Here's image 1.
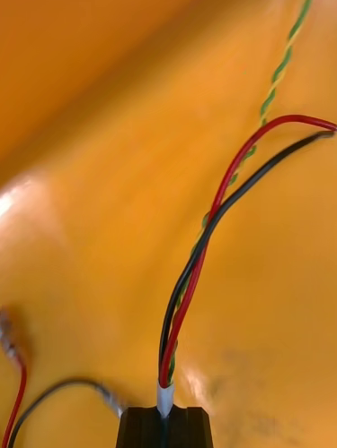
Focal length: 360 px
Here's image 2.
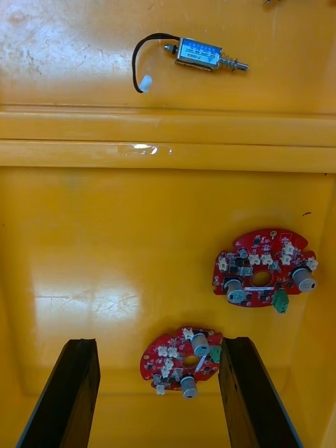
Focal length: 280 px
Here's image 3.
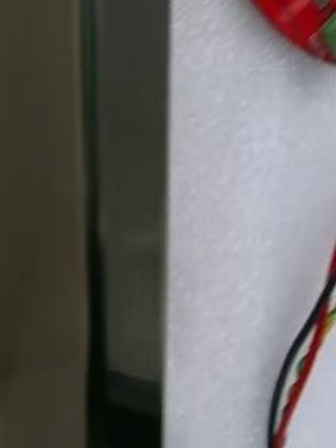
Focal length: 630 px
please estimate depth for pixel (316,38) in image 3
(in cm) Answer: ~12.5 cm
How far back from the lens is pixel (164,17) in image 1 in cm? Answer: ~9.3 cm
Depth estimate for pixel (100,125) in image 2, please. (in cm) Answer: ~15.6 cm
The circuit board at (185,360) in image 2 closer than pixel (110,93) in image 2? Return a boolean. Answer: false
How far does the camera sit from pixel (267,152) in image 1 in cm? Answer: ~10.7 cm
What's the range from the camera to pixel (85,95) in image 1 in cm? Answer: ~10.2 cm
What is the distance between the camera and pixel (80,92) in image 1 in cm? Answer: ~10.0 cm
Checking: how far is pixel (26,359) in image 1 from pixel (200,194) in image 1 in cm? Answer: ~8.7 cm
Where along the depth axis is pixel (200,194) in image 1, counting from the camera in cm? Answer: ~11.0 cm
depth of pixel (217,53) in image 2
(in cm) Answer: ~18.6 cm
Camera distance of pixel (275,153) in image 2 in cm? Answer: ~16.1 cm
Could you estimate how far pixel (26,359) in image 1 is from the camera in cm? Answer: ~12.6 cm
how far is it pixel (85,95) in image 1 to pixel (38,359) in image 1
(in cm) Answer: ~9.2 cm
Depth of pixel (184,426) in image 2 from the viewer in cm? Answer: ~29.8 cm
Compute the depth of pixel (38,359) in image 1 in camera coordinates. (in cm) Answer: ~12.6 cm
